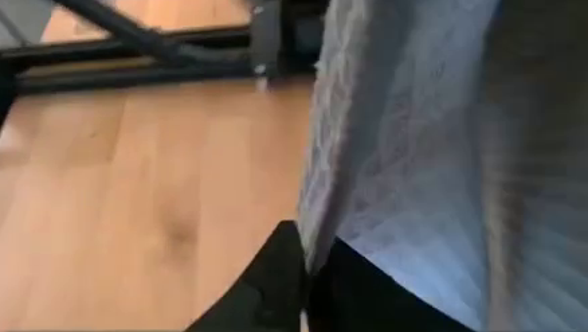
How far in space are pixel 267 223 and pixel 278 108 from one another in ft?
0.449

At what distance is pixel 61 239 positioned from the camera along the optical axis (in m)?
0.376

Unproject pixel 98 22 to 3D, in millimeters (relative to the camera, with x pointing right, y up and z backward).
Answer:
(-191, 141, -416)

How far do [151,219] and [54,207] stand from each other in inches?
3.90

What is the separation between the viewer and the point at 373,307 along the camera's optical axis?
67mm

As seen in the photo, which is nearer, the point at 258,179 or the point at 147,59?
the point at 258,179

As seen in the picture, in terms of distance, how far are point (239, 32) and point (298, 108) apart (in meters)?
0.127

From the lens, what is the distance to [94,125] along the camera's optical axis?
45.7 centimetres

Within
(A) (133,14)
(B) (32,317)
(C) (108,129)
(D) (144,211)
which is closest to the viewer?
(B) (32,317)

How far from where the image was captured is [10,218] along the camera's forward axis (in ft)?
1.285

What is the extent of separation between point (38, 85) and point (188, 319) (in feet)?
1.120

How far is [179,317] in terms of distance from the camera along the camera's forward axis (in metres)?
0.333

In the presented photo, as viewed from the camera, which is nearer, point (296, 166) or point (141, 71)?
point (296, 166)

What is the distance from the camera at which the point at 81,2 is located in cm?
39.7

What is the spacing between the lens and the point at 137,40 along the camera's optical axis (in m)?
0.446

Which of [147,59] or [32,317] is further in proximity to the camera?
[147,59]

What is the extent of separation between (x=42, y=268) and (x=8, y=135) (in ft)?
0.593

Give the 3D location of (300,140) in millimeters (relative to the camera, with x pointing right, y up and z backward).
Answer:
(5, 25, -434)

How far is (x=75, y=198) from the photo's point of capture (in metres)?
0.402

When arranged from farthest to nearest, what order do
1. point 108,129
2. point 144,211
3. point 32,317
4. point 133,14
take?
point 133,14 → point 108,129 → point 144,211 → point 32,317

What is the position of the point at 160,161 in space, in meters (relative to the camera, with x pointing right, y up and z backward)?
(-0.132, 0.004, -0.424)

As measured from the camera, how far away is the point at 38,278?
355 mm

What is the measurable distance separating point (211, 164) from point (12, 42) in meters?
0.298
